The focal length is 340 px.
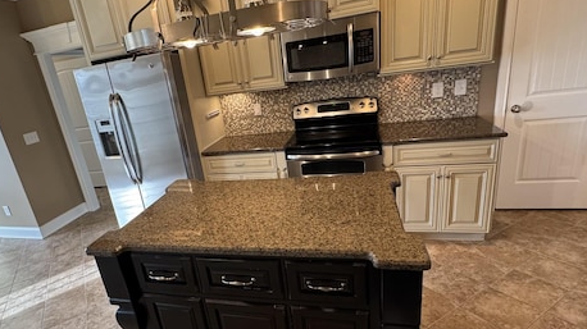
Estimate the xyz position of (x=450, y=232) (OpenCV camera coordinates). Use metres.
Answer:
(1.24, 0.55, 2.89)

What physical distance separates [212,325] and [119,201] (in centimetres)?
225

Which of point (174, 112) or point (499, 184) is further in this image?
point (499, 184)

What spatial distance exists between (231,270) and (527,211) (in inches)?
122

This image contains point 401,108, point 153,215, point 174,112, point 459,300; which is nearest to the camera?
point 153,215

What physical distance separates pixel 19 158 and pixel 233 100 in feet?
8.01

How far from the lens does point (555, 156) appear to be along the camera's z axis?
10.6 feet

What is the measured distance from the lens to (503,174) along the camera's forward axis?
3.34 m

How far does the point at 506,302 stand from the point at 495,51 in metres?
1.99

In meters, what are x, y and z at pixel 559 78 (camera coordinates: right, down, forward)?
(2.09, -0.68, 3.06)

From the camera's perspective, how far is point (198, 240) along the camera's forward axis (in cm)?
131

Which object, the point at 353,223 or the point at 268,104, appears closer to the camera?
the point at 353,223

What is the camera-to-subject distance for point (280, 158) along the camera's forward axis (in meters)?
2.86

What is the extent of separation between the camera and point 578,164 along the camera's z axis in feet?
10.5

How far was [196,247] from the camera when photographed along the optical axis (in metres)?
1.27

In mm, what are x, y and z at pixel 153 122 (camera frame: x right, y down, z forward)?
(-1204, -358, 2761)

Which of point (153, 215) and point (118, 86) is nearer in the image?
point (153, 215)

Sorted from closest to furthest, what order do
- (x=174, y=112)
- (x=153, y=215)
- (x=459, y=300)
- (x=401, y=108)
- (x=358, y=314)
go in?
(x=358, y=314), (x=153, y=215), (x=459, y=300), (x=174, y=112), (x=401, y=108)

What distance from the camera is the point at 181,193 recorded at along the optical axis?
185cm

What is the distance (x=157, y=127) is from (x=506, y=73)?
9.68 feet

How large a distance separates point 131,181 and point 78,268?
944 mm

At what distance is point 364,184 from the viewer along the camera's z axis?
1.75 meters

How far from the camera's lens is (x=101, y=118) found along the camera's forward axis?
2.89 meters
